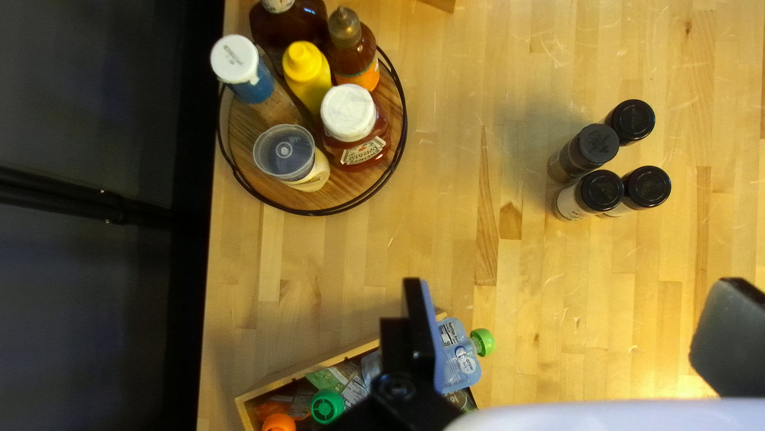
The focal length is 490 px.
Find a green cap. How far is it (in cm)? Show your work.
Location: (327, 403)
Edges: (314, 418), (338, 393)
Span in the image = sqrt((338 - 314)^2 + (418 - 393)^2) = 35 px
Actual span ≈ 3.5 cm
Distance = focal length * actual span / span in the image = 490 * 3.5 / 35 = 49.0 cm
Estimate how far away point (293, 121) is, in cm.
53.1
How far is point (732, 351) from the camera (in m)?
0.135
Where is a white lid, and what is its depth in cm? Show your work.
Location: (349, 107)
Edges: (340, 84), (355, 140)
Span in the image = sqrt((355 - 340)^2 + (140 - 84)^2) = 58 px
Actual span ≈ 5.3 cm
Distance = focal length * actual span / span in the image = 490 * 5.3 / 58 = 44.8 cm
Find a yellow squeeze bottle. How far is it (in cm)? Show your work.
Location: (305, 67)
Edges: (292, 90), (326, 60)
Span in the image = sqrt((326 - 292)^2 + (90 - 60)^2) = 45 px
Actual span ≈ 4.7 cm
Distance = focal length * actual span / span in the image = 490 * 4.7 / 45 = 51.2 cm
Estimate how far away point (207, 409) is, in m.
0.657
